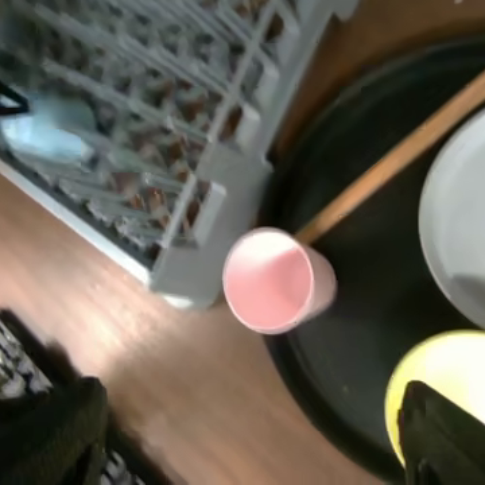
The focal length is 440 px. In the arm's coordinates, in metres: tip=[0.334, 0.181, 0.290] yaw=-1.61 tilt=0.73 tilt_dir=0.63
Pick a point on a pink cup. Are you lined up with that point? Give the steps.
Pink cup: pixel (278, 280)
Spot straight below the gripper: (428, 323)
Error right in the image ≈ -0.111 m
Error up in the image ≈ 0.035 m
Image right, in the arm's axes = (cos(yaw), sin(yaw)) = (cos(-1.61), sin(-1.61)) = (-0.039, -0.999)
Image up, in the arm's axes = (-sin(yaw), cos(yaw)) = (0.999, -0.039)
Move = error right × image right + error up × image up = -0.111 × (-0.039, -0.999) + 0.035 × (0.999, -0.039) = (0.039, 0.110) m
Target = tip + move = (0.334, 0.181) + (0.039, 0.110) = (0.373, 0.291) m
Length of the move = √(0.039² + 0.110²) = 0.117 m
Lined up (within 0.02 m)? 0.117 ≥ 0.02, so no
